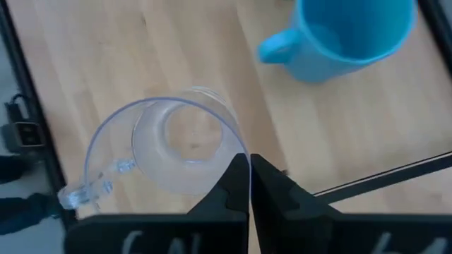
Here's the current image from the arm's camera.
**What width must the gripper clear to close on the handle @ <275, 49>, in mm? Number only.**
35

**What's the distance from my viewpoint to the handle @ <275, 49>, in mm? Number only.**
190

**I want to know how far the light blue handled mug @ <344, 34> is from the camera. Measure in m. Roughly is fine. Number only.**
0.25

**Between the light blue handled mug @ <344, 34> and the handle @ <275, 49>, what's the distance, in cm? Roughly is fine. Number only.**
11

